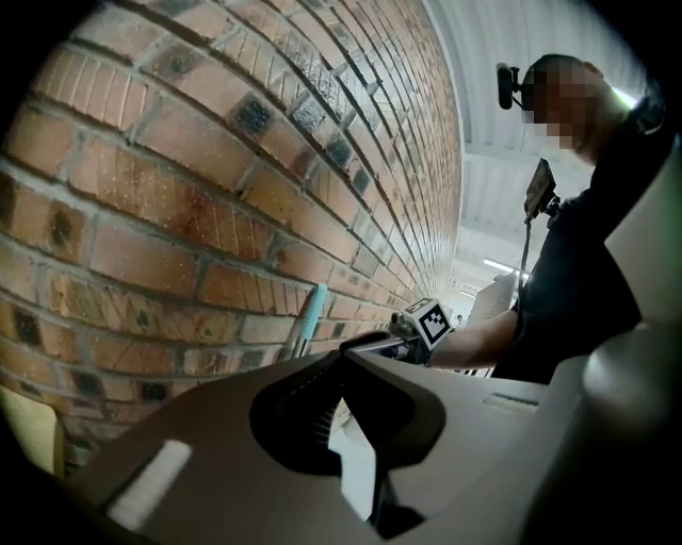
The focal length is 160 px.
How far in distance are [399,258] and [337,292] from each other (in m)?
0.314

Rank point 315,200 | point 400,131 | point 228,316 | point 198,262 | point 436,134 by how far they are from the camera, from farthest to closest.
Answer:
point 436,134
point 400,131
point 315,200
point 228,316
point 198,262

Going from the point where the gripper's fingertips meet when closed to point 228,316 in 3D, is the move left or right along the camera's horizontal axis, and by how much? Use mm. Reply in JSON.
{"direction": "left", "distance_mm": 154}

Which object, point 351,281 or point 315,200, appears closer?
point 315,200

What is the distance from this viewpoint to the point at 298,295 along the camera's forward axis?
0.261 m

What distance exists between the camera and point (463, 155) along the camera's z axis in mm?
1159

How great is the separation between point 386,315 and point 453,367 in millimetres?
410

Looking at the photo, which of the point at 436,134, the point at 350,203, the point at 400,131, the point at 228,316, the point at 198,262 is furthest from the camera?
the point at 436,134

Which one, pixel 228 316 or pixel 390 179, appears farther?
pixel 390 179

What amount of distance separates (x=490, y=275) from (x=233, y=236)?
18.580 ft

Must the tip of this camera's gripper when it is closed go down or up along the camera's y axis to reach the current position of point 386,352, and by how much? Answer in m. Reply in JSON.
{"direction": "down", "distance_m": 0.082}

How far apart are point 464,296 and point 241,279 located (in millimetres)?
6699

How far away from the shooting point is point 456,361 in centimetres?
25.8

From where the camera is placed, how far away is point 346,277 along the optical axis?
1.144 feet

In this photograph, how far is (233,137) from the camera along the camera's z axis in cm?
11.8

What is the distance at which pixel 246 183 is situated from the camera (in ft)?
0.488

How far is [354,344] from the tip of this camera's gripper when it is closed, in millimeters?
198

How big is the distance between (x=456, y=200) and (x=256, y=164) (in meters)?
1.855

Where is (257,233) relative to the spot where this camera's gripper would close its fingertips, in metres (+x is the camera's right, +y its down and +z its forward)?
(-0.109, -0.099, 0.069)

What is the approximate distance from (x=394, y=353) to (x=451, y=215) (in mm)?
1555

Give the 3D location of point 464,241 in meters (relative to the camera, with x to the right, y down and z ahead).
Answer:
(2.869, -0.714, 3.200)

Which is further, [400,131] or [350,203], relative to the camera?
[400,131]

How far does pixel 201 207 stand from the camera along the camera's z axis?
0.406ft

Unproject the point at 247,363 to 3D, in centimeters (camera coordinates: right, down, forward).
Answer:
(-15.4, 15.2, 22.2)

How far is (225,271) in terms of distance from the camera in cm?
16.3

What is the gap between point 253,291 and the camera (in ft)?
0.649

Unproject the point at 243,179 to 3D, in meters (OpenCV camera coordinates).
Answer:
(-0.106, -0.100, 0.144)
